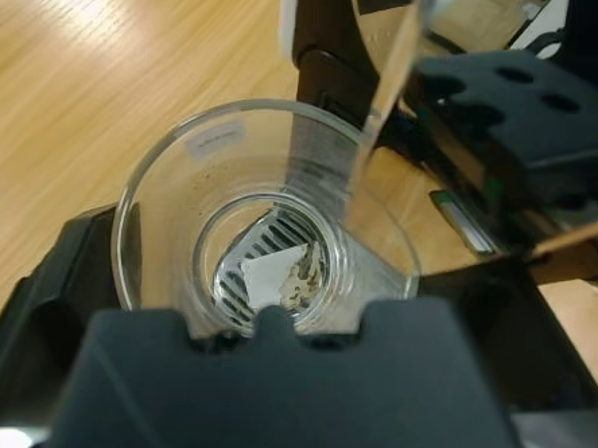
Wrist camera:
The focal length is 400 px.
Tell me the distance between the camera and the surface at (101, 36).
Relative to the camera, the surface at (101, 36) sits at a depth of 23.3 centimetres.

If I'm looking through this camera, how far away is the surface at (565, 369)?
In camera coordinates, the surface at (565, 369) has a depth of 7.3 centimetres.

Report the depth value at the surface at (101, 116).
Along the camera's viewing axis, the surface at (101, 116) is 21.9 centimetres out.

Determine whether the surface at (97, 0) is positioned at a distance of less than 43 centimetres from the camera.
yes

Estimate the distance from the camera to the surface at (22, 135).
The estimated depth of the surface at (22, 135) from the camera is 21.2 centimetres.

How much distance separates the camera from the surface at (177, 66)?
In camera coordinates, the surface at (177, 66) has a depth of 23.3 centimetres.

How far does the camera sit from the surface at (59, 92)?
From the viewpoint of this photo, the surface at (59, 92) is 22.1 centimetres away.

